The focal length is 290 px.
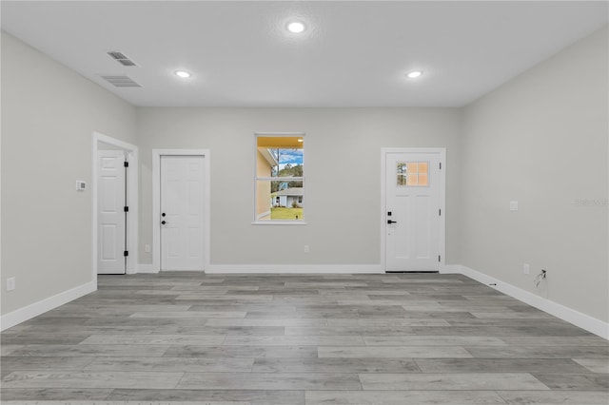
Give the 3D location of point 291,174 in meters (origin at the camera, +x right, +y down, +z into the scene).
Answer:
(-0.22, -0.49, 5.05)

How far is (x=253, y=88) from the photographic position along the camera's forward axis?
4051mm

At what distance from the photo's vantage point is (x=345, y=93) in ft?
13.9

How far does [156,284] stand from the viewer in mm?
4203

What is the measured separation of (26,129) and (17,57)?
0.68 metres

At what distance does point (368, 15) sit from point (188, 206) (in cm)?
392

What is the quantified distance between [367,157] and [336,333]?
311 cm

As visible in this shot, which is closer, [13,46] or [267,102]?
[13,46]

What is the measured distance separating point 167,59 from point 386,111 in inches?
132

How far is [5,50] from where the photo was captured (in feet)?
8.83

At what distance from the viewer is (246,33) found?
273 centimetres

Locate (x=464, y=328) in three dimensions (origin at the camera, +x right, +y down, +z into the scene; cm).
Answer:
(150, 118, 272)

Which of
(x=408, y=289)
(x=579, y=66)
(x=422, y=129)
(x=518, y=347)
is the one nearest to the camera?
(x=518, y=347)

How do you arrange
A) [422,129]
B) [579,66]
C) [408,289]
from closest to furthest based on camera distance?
[579,66], [408,289], [422,129]

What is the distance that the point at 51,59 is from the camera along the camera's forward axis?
10.5ft

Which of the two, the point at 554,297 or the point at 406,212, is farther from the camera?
the point at 406,212

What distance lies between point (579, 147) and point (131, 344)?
14.7ft

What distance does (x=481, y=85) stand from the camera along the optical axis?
12.9 feet

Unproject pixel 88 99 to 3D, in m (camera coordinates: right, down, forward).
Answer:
(-2.81, -1.34, 3.77)

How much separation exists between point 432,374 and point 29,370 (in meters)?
2.80

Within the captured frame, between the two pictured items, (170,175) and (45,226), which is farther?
(170,175)

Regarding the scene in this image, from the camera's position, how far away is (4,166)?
2.69m

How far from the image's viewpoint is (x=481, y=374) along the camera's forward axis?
2.00 meters
